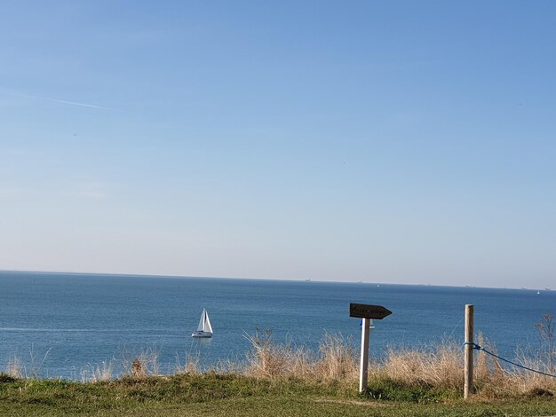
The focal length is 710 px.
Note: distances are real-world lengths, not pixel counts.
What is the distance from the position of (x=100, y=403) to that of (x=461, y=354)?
25.5 ft

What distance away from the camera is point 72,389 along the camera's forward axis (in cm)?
1342

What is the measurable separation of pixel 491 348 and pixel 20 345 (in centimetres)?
4213

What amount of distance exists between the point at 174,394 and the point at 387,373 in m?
4.63

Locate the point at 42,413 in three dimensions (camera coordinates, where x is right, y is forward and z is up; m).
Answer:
(-3.74, 11.20, -3.26)

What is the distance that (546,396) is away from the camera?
1321cm

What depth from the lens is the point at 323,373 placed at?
1541cm

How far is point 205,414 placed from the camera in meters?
11.2

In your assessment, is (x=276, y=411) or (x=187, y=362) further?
(x=187, y=362)

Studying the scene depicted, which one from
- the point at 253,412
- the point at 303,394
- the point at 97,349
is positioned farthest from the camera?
the point at 97,349

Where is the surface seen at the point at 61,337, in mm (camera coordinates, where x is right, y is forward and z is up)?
(-17635, 57625, -10538)

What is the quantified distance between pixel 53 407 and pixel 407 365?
7.30m

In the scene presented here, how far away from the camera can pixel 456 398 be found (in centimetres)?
1334

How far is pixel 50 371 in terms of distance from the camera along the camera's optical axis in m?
35.7

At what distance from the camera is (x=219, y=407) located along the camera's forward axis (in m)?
11.9

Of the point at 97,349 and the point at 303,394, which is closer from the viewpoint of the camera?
the point at 303,394

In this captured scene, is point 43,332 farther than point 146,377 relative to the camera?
Yes

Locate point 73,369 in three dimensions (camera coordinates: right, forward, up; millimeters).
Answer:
(-10574, 36500, -8326)

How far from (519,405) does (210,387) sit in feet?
19.2

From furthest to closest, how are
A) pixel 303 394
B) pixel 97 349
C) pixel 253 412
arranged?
pixel 97 349 > pixel 303 394 > pixel 253 412

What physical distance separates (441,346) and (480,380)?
1.49 metres

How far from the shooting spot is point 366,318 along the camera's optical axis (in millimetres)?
13625

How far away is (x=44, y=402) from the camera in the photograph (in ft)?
40.1
